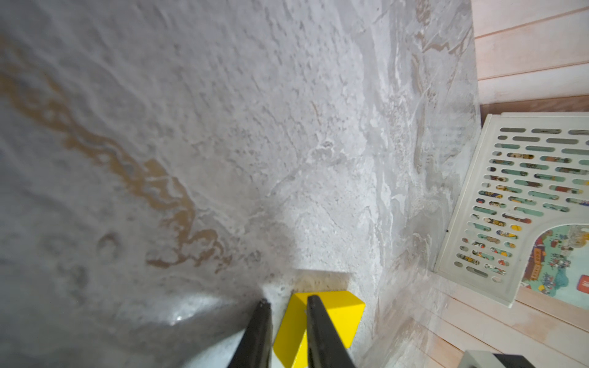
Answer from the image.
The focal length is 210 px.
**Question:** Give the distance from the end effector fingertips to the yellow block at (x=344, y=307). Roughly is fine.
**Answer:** about 4 cm

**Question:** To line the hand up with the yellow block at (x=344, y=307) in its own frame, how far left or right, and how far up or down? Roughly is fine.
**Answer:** right 3 cm, down 2 cm

